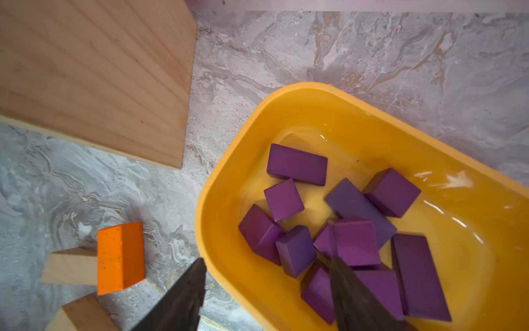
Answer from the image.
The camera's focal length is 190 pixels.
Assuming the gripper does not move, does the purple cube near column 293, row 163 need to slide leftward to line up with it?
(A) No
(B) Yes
(B) Yes
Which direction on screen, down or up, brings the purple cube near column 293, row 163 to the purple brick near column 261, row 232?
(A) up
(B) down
(B) down
